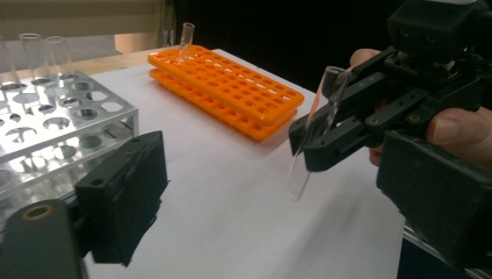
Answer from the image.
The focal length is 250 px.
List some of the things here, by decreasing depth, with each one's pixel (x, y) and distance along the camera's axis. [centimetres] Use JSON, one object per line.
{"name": "orange plastic test tube rack", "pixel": [255, 105], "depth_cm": 35.0}
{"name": "silver metal test tube rack", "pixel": [57, 131], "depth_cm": 19.4}

